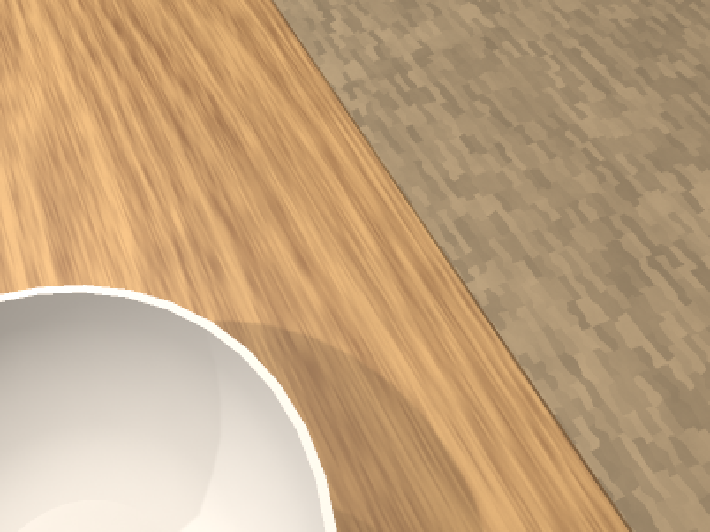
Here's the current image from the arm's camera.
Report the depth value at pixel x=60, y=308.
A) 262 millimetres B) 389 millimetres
A

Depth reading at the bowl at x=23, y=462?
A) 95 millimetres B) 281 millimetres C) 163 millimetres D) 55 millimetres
B

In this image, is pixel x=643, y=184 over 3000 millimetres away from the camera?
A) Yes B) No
B

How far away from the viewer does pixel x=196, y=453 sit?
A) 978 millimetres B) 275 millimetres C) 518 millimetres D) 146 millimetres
B

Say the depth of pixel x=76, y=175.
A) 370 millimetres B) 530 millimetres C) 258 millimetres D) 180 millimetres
A

